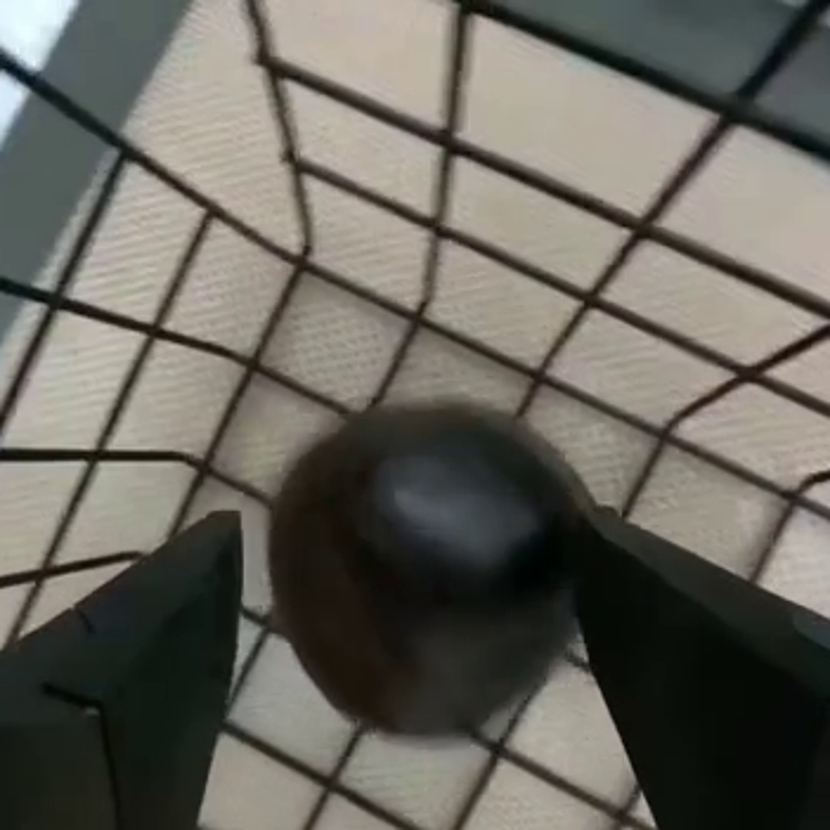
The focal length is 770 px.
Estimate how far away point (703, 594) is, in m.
0.078
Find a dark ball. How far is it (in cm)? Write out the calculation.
Pixel: (429, 592)
Edge pixels: (429, 403), (429, 734)
Size in pixels = 734 - 403 = 331 px
Actual size ≈ 5.2 cm
Depth = focal length · actual size / size in pixels = 770 · 5.2 / 331 = 12.1 cm
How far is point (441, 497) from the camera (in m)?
0.113
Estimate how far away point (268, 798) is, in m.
0.173
